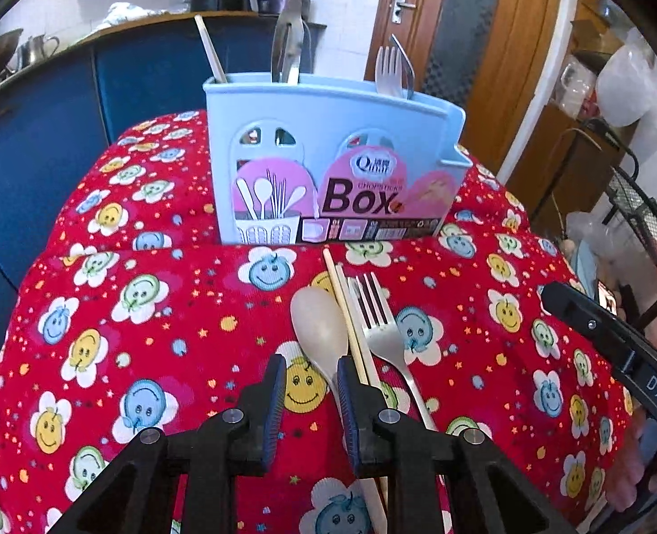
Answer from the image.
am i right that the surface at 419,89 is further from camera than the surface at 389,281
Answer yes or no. Yes
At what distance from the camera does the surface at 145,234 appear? 19.4 centimetres
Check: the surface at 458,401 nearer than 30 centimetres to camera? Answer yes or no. Yes
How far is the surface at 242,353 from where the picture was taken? 13.5 centimetres
